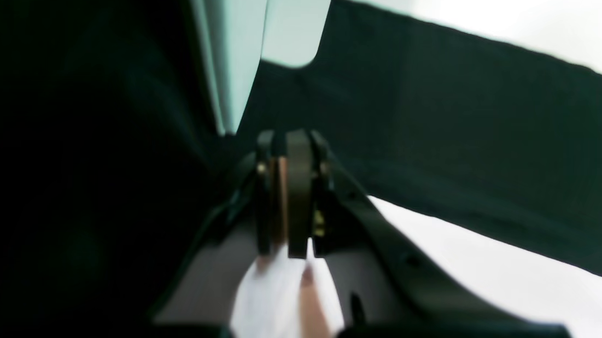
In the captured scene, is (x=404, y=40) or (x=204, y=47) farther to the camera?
(x=404, y=40)

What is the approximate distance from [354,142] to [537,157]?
204mm

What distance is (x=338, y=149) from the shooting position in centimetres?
30.7

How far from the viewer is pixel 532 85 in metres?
0.363

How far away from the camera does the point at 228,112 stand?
0.257 meters

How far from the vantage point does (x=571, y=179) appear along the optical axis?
329 mm

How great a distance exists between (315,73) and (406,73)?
0.107m

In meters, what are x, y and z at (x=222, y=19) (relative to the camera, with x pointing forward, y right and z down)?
(0.163, -0.044, -0.084)

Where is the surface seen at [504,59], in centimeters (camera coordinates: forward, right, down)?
(37.2, 25.1, -13.5)

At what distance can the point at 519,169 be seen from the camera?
0.326 m

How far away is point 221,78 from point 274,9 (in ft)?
0.663

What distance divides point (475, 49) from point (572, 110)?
0.131 m

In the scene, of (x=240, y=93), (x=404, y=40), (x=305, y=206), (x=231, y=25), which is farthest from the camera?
(x=404, y=40)

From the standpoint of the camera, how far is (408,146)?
31.9 centimetres

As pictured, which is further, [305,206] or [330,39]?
[330,39]

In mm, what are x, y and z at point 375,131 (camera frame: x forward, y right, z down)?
(320, 79, -40)

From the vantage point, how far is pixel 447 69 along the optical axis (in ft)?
1.172

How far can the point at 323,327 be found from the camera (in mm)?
253

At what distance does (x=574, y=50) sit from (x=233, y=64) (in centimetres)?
44.8

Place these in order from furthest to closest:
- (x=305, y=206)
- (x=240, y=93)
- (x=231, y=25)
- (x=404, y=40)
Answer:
(x=404, y=40)
(x=240, y=93)
(x=231, y=25)
(x=305, y=206)

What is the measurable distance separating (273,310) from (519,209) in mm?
267

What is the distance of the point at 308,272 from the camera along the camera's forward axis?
26.5 cm

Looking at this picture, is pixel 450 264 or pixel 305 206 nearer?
pixel 305 206
